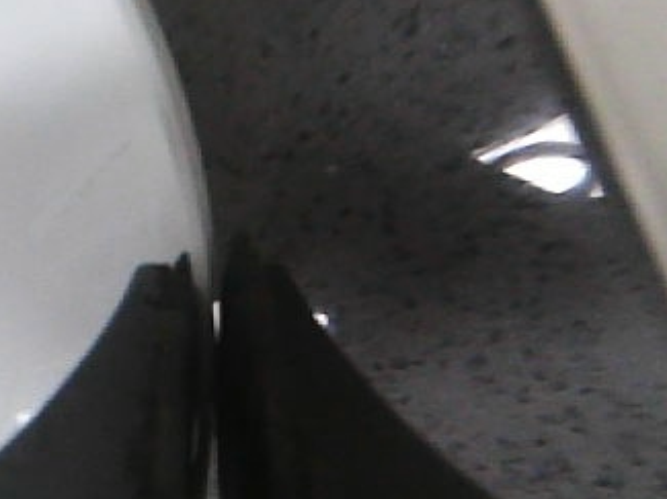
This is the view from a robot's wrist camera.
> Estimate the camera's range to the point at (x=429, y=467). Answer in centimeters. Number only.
8.2
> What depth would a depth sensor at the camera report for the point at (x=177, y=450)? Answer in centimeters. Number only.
8.3
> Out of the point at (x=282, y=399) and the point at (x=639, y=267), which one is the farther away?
point at (x=639, y=267)
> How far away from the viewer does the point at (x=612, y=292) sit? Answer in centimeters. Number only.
17.0
